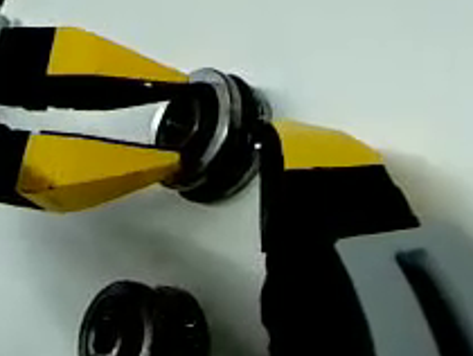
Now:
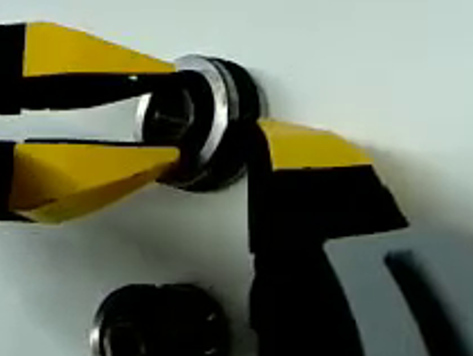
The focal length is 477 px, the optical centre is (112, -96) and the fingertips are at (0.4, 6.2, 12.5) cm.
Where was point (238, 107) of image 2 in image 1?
[240, 118]
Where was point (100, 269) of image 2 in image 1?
[104, 265]
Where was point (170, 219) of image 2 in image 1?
[166, 224]
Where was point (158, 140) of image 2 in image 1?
[166, 144]
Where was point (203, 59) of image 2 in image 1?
[216, 73]
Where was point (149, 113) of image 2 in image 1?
[163, 119]
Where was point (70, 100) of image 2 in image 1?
[93, 101]
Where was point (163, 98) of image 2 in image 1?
[177, 106]
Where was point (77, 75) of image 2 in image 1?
[96, 77]
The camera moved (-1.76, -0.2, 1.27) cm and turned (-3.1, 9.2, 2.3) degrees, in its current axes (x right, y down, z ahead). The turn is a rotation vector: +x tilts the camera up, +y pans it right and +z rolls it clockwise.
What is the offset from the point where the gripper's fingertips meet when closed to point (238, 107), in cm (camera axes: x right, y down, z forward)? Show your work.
In image 1: (240, 118)
Lens distortion: large, but it mostly cancels out here
Without the rotation = (240, 118) rotated by (3.1, -9.2, -2.3) degrees = (166, 78)
Disparity in x = 166 − 238 = -72 px
Pixels from centre = 166 − 112 = 54 px
Depth = (focal length × move right − pixels from centre × move ahead) / disparity = (477 × (-1.76) − 54 × 1.27) / (-72) = (-839.52 − 68.58) / (-72) = -908.1 / (-72) = 12.6 cm
Right of the camera ≈ 3.7 cm
Down from the camera ≈ 5.9 cm
Offset = (right, down, depth) − fingertips = (3.7, 5.9, 12.6) − (0.4, 6.2, 12.5) = (3.3, -0.3, 0.1) cm
If I closed now, would that point be between the fingertips? maybe
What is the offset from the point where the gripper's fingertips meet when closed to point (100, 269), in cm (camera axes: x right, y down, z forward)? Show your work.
In image 1: (104, 265)
Lens distortion: too large to triangulate
Depth ≈ 14.3 cm
Right of the camera ≈ -0.5 cm
Down from the camera ≈ 13.9 cm
Offset = (right, down, depth) − fingertips = (-0.5, 13.9, 14.3) − (0.4, 6.2, 12.5) = (-0.9, 7.7, 1.8) cm
If I closed now, would that point be between the fingertips? no
